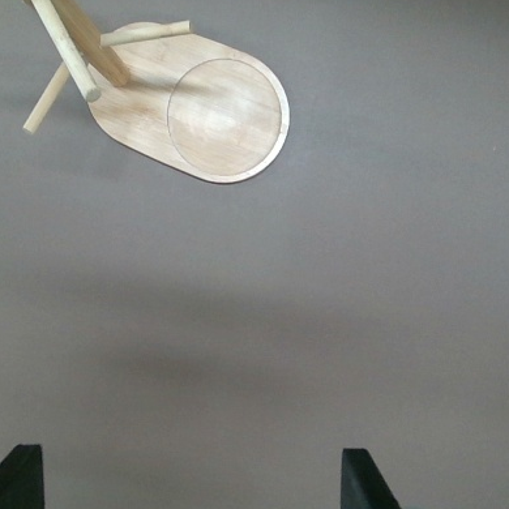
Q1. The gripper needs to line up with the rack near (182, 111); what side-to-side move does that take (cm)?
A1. Left 3.7 cm.

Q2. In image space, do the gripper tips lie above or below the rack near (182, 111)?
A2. Below.

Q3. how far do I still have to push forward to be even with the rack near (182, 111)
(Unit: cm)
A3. Approximately 38.5 cm.

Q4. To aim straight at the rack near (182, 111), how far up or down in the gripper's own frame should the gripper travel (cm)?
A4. Up 19.1 cm.

